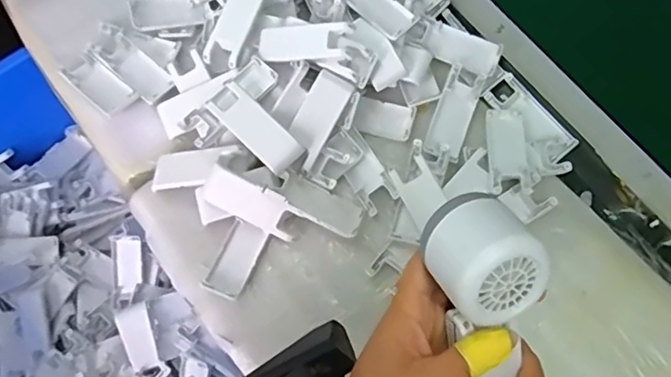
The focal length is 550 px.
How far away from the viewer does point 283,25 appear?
58.5 cm

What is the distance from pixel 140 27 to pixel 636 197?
0.564 m

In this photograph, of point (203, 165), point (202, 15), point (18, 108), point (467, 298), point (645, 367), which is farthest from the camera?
point (18, 108)

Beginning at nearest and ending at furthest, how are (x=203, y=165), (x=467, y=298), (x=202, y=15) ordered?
1. (x=467, y=298)
2. (x=203, y=165)
3. (x=202, y=15)

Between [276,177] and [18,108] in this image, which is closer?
[276,177]

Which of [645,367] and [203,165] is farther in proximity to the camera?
[203,165]

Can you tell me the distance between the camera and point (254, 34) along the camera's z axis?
593 millimetres

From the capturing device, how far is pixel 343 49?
54.9 cm

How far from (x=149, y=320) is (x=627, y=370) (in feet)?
1.770

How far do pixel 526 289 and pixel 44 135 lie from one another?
77.6 centimetres

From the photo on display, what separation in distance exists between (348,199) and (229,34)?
214mm

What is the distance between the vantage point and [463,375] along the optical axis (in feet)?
0.968

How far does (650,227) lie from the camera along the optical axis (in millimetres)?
517

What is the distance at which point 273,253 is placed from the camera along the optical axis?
0.564 metres

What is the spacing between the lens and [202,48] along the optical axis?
59.7cm

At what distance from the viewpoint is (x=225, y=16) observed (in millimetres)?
600

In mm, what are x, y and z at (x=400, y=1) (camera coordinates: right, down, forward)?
(71, -204, 592)

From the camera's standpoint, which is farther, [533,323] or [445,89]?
[445,89]

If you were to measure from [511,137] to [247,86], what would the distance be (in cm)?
27.4

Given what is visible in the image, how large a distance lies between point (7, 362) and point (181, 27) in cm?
51.7

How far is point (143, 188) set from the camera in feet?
1.992

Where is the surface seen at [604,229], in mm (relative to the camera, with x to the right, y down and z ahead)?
(270, 41, 524)

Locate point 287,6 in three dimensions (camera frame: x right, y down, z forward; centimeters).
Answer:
(-5.1, -20.3, 62.1)
